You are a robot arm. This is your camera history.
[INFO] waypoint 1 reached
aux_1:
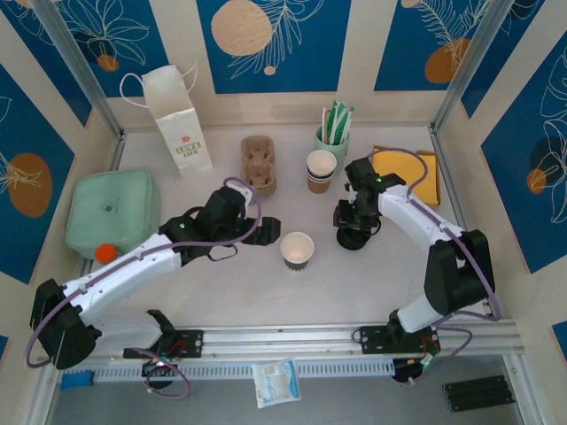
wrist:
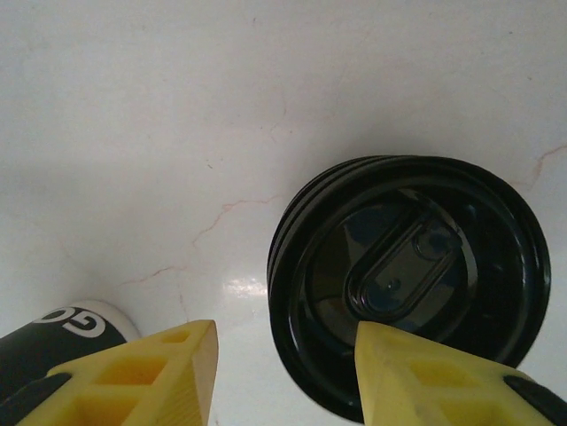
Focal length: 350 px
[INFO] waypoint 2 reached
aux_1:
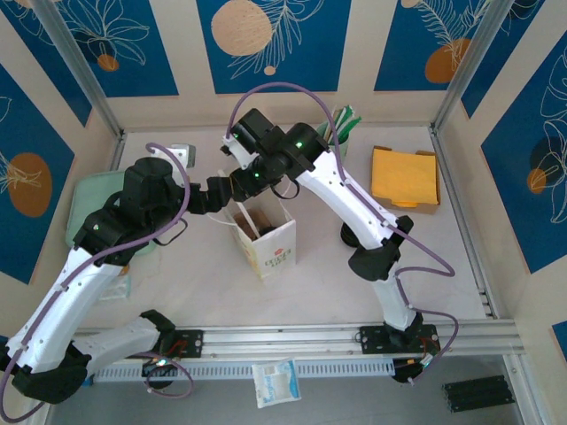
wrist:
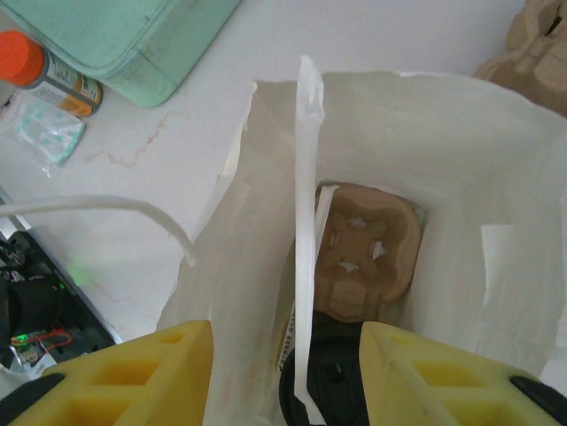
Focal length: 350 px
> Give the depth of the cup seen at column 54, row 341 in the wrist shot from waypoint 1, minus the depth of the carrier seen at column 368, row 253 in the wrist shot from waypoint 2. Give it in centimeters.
-19.3 centimetres.
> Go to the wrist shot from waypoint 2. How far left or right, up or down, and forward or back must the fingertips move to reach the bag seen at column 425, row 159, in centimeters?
7.1 centimetres to the right / 1.7 centimetres up / 10.1 centimetres forward.
